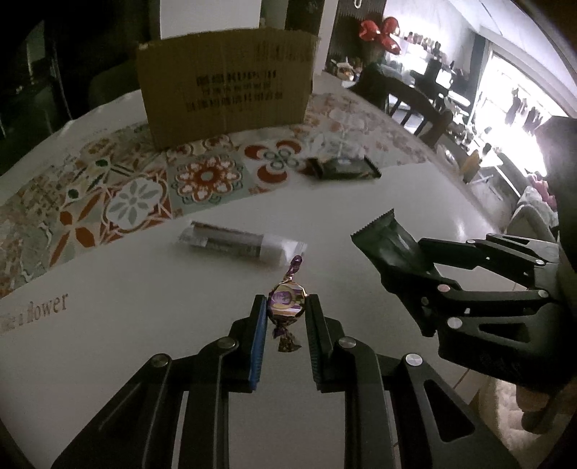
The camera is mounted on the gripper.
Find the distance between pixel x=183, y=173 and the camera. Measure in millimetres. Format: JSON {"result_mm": 225}
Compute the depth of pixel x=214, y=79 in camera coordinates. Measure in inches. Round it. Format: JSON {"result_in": 8}
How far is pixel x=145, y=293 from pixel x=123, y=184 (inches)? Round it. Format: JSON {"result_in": 6}
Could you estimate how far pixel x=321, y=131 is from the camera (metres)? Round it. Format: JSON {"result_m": 0.31}
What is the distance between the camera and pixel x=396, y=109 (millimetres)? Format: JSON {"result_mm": 528}
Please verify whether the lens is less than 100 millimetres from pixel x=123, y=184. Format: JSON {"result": false}
